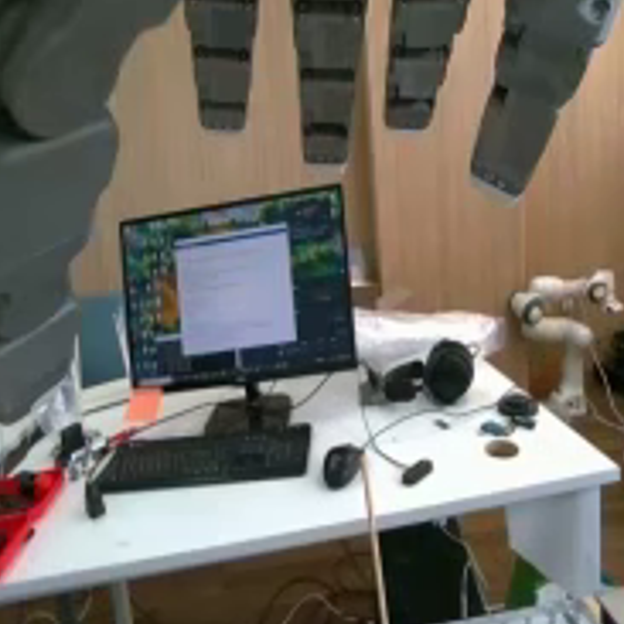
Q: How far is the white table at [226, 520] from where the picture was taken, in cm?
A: 80 cm
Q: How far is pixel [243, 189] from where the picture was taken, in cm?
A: 256 cm
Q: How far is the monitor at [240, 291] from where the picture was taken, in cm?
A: 108 cm
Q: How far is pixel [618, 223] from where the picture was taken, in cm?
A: 270 cm
